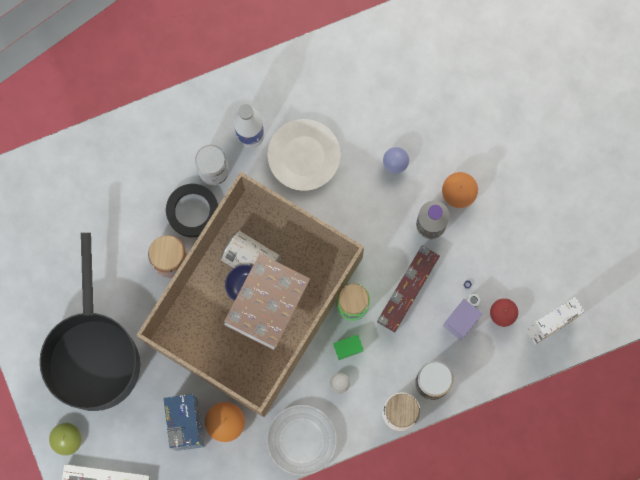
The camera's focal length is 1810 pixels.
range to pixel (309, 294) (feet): 12.7
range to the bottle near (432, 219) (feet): 12.3
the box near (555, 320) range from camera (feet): 12.1
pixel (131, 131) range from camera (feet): 12.9
